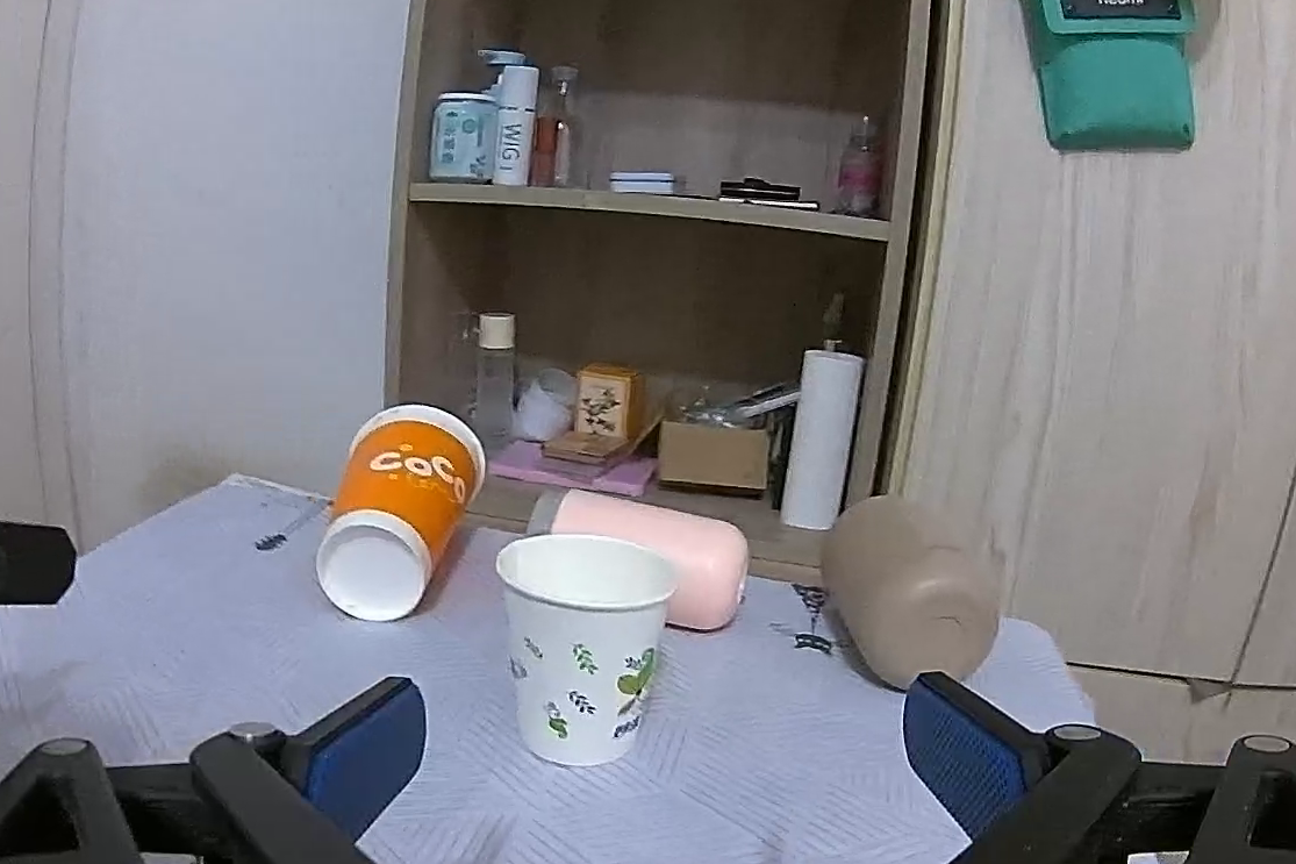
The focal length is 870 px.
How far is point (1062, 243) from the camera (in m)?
0.636
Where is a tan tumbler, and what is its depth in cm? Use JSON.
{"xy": [911, 607], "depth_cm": 40.4}
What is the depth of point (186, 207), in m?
1.198
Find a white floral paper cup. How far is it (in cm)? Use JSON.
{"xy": [587, 647], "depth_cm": 32.0}
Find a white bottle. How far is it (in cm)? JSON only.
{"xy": [513, 126], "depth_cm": 79.7}
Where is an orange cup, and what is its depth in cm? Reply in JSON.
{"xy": [402, 508], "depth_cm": 44.0}
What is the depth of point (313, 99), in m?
1.120
